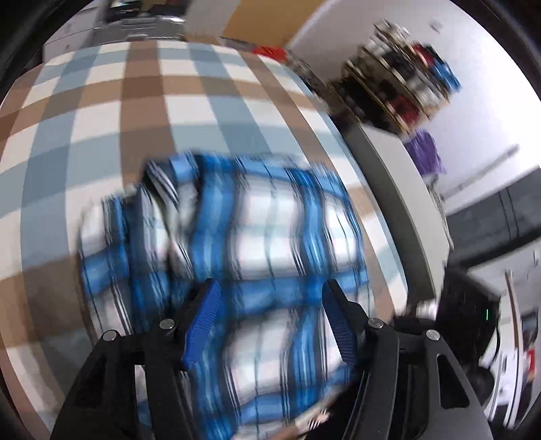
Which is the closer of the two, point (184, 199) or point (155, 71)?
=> point (184, 199)
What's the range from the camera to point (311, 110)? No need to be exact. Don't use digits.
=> thirty-seven centimetres
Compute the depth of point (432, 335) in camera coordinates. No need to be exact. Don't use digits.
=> six centimetres
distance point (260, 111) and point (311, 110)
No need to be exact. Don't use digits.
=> fifteen centimetres
